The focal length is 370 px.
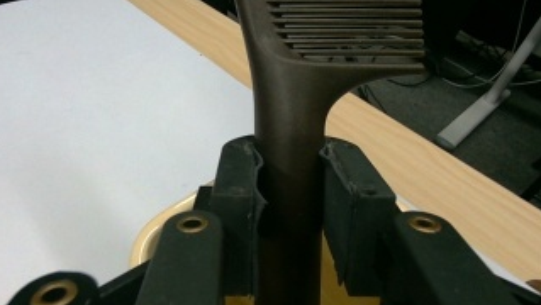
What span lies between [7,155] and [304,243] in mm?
256

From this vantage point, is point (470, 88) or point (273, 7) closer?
point (273, 7)

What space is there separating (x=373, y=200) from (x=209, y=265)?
3.2cm

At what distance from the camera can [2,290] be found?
19.2 centimetres

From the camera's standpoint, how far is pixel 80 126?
0.278 metres

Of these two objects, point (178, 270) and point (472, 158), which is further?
point (472, 158)

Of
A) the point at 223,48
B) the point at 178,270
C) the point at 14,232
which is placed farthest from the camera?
the point at 223,48

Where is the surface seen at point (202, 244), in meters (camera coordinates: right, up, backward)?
(-0.012, -0.016, -0.063)

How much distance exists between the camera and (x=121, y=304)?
0.062 meters

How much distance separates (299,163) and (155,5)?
17.51 inches

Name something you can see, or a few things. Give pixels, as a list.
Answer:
- cup (153, 236)

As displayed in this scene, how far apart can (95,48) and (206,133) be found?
157mm

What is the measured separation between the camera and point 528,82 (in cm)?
145.0

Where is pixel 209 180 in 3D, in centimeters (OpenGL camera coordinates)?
(-4.3, -2.0, -25.8)

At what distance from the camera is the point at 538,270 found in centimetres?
26.4

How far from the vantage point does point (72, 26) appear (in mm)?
368

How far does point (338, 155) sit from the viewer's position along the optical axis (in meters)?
0.083

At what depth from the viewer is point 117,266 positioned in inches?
8.22
